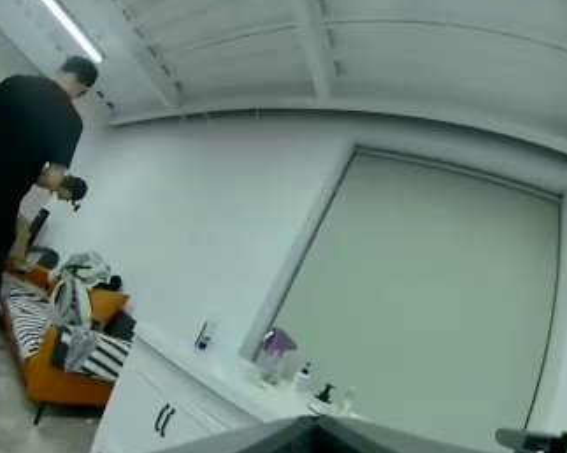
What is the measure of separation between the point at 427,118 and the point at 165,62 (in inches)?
106.38

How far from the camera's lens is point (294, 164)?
6.656 feet

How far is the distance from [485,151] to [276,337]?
1.791 meters

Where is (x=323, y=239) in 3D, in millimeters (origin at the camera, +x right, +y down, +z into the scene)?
(269, 84, 1769)

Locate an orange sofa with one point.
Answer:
(60, 385)

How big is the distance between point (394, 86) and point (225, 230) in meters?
1.638

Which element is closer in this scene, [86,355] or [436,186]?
[86,355]

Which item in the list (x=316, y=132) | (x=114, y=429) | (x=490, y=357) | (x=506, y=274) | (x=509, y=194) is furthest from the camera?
(x=316, y=132)

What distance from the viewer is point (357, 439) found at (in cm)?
7.0

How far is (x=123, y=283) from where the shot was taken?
6.620 feet

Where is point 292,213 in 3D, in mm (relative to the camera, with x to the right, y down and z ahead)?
(56, -87, 1750)

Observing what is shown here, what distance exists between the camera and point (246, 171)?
2.185 metres

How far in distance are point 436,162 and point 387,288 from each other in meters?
1.073

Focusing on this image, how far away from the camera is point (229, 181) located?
218.9 cm

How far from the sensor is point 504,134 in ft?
4.693

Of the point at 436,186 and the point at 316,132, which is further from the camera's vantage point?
the point at 316,132

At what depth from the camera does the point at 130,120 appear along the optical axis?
3603mm

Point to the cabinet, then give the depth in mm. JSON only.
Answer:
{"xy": [171, 411], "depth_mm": 798}

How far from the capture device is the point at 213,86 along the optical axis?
2807 millimetres
